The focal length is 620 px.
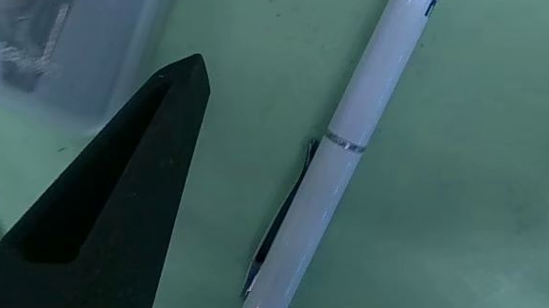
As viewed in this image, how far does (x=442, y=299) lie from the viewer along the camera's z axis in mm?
143

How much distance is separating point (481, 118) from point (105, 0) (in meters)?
0.086

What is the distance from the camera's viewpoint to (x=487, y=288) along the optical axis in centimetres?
14.1

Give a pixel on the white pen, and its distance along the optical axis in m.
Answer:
(391, 53), 0.131 m

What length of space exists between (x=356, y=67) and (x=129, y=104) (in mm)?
50

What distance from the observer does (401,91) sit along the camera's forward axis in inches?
5.33

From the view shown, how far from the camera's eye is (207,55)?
0.139m

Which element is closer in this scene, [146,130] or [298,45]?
[146,130]

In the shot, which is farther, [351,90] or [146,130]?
[351,90]

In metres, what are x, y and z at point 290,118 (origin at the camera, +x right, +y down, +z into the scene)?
(0.004, -0.008, 0.139)

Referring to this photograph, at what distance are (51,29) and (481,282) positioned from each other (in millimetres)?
111

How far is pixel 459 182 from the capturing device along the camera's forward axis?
13.8 cm

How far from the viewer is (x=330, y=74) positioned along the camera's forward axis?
0.137 metres

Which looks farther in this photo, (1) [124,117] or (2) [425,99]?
(2) [425,99]

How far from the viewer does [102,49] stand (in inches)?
5.50

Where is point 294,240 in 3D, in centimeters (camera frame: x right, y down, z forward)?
(0.5, 1.9, 14.2)

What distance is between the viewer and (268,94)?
0.139m
